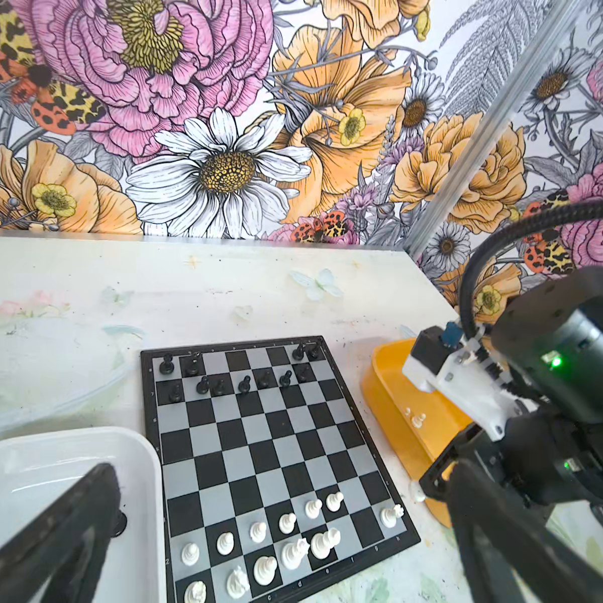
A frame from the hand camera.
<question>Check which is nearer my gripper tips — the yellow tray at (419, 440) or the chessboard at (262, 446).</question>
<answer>Of the yellow tray at (419, 440) and the chessboard, the one closer to the gripper's fingertips is the chessboard.</answer>
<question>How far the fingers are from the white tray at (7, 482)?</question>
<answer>The Euclidean distance from the gripper fingertips to the white tray at (7, 482) is 13.6 inches.</answer>
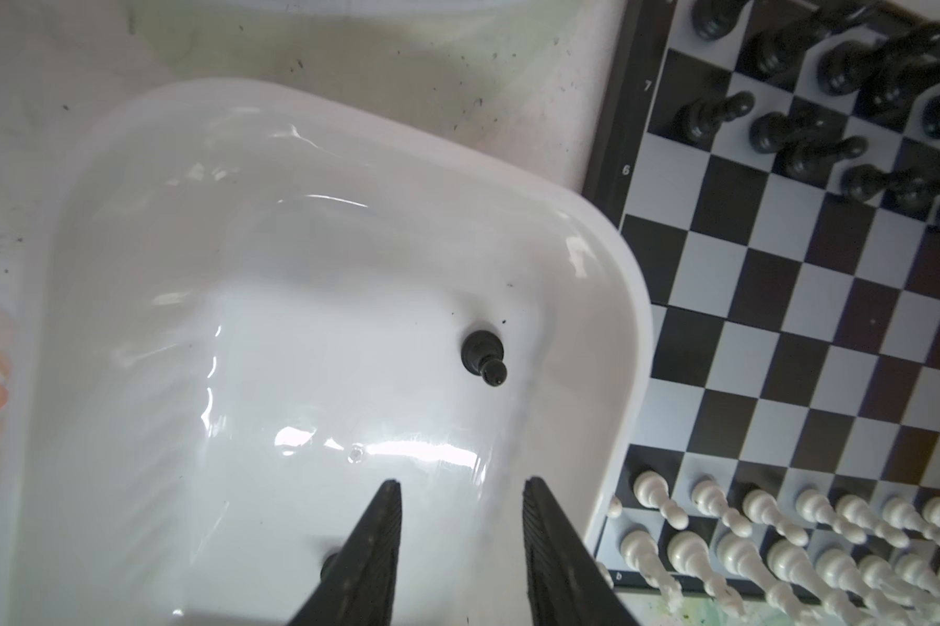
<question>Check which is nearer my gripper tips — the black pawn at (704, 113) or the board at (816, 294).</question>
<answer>Of the black pawn at (704, 113) and the board, the one closer to the gripper's fingertips is the black pawn.</answer>
